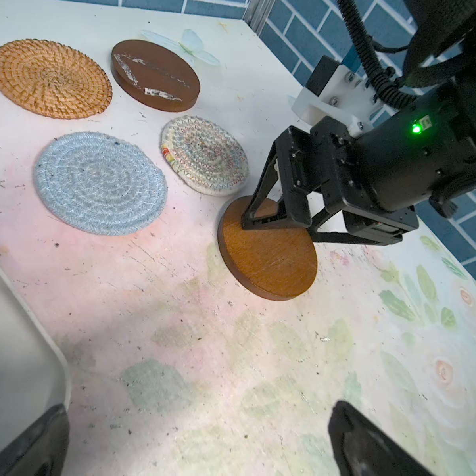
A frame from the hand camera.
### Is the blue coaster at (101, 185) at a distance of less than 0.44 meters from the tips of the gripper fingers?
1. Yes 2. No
1.

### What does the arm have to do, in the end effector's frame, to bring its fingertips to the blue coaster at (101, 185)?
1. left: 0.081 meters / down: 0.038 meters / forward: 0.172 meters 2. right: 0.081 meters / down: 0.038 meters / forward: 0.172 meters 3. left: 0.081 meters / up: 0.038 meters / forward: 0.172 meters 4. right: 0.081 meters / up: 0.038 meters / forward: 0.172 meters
3.

